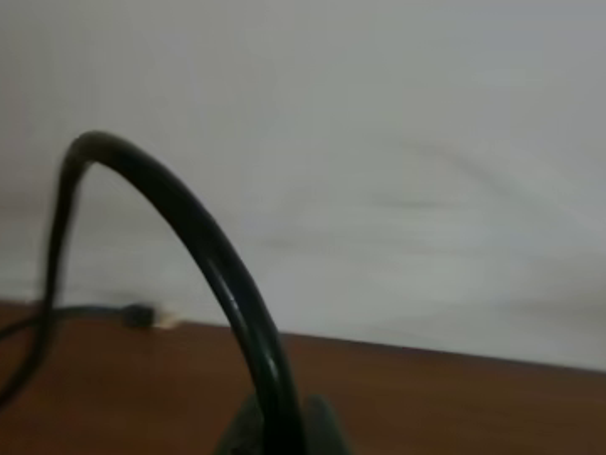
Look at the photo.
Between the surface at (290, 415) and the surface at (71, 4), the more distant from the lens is the surface at (71, 4).
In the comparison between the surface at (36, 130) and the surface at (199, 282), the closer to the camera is the surface at (36, 130).
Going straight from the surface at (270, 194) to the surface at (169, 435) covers 19.3cm.
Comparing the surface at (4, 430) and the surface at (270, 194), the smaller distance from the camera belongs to the surface at (270, 194).
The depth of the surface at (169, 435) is 37.9cm.
